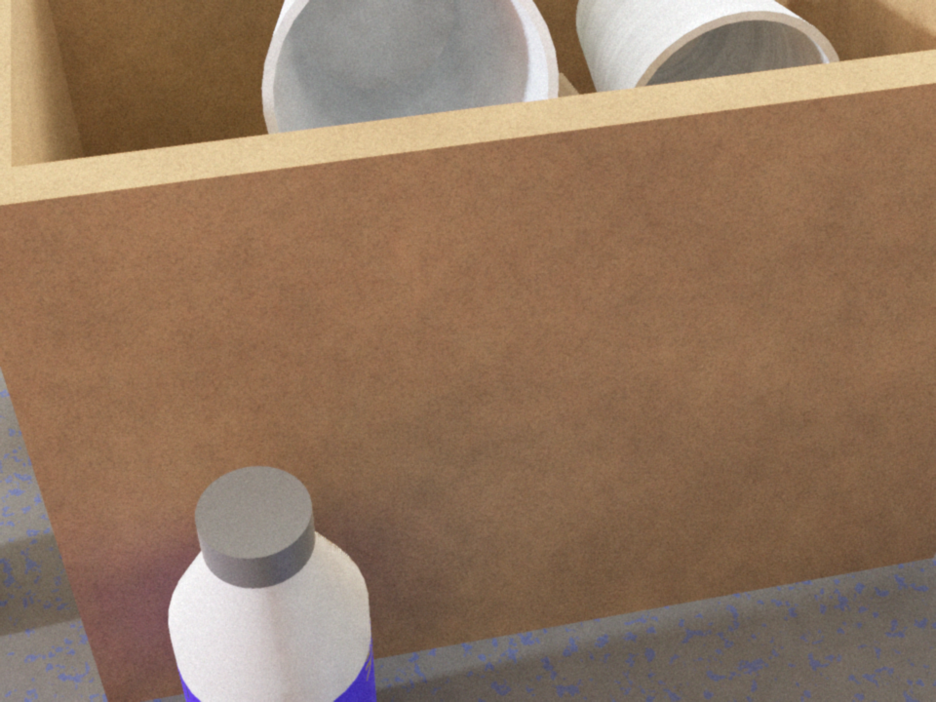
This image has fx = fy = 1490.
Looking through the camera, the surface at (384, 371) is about 41.8 centimeters away.
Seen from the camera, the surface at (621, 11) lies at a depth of 47.1 centimeters.
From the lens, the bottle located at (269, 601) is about 38.8 centimeters away.
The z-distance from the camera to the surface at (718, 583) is 53.2 centimeters.
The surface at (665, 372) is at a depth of 44.4 centimeters.
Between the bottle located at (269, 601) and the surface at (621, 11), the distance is 21.6 centimeters.
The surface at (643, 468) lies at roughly 47.5 centimeters from the camera.
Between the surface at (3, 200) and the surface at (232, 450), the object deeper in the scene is the surface at (232, 450).
